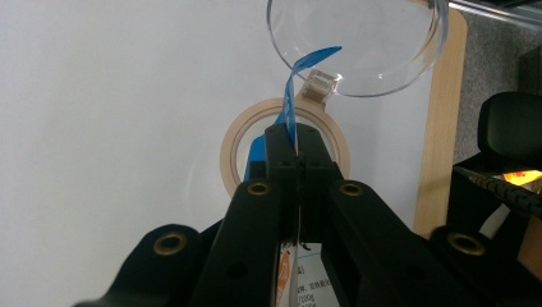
Going straight from the surface at x=240, y=270 to the surface at x=148, y=115 covers 24.1 centimeters.
From where the picture was taken, the surface at x=148, y=115 is about 26.1 centimeters away.
Measured from the camera, the surface at x=402, y=120 is 28.4 centimeters away.
Along the camera's viewing axis, the surface at x=396, y=157 is 27.5 centimeters out.
The distance from the camera to the surface at x=33, y=96 comes out to 25.5 centimeters.
Of the surface at x=456, y=95 and the surface at x=240, y=270, the lower depth value goes to the surface at x=240, y=270.
From the viewpoint of this photo, the surface at x=14, y=67 is 25.9 centimeters away.
